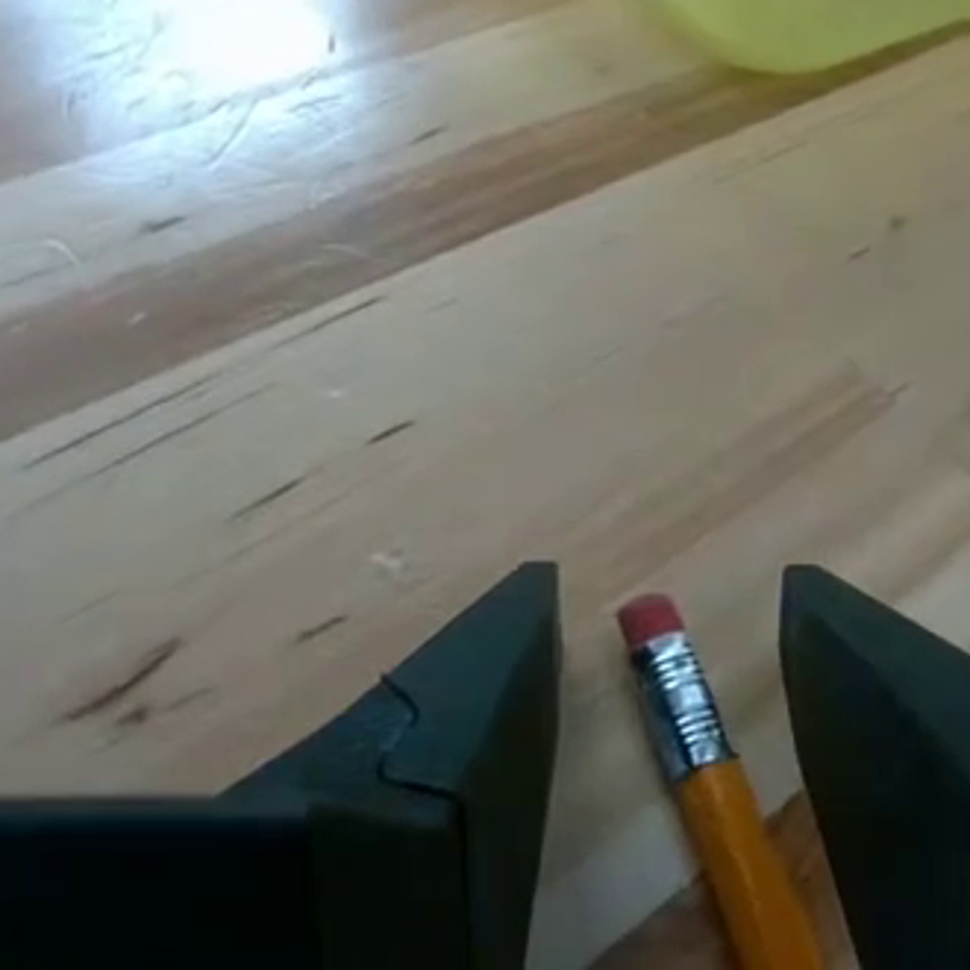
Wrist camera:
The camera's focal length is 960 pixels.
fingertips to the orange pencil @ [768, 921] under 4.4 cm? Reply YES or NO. YES
